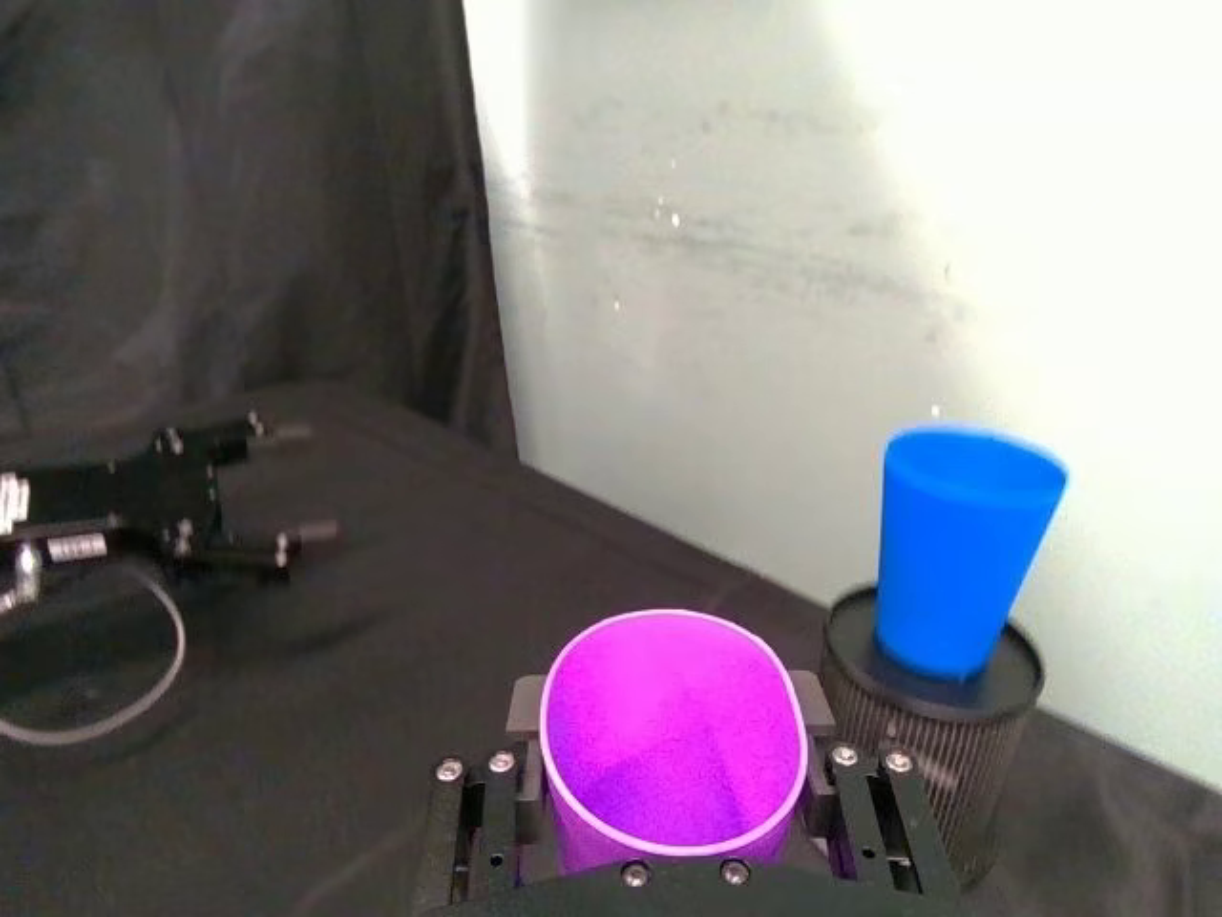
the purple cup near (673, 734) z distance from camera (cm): 16.9
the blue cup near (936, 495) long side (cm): 9.8
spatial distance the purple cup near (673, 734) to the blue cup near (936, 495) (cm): 13.9
